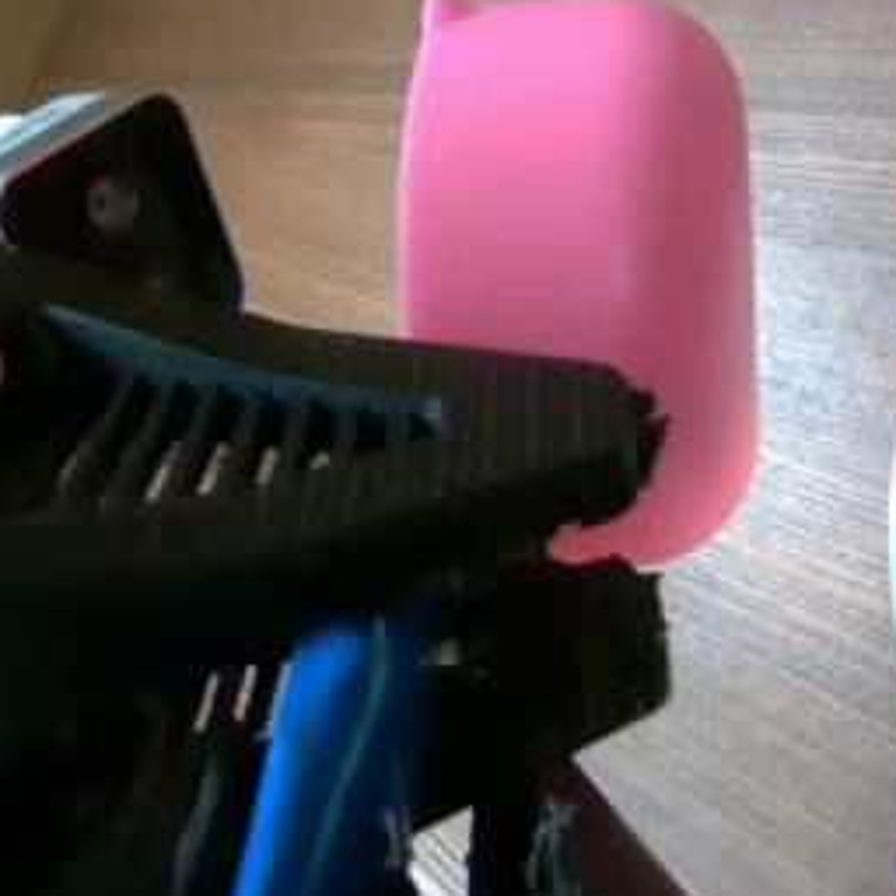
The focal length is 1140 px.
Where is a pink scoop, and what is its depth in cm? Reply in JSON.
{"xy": [575, 159], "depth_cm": 11.1}
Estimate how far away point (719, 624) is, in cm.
33.0
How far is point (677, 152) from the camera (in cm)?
11.2
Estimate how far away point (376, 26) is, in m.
0.535
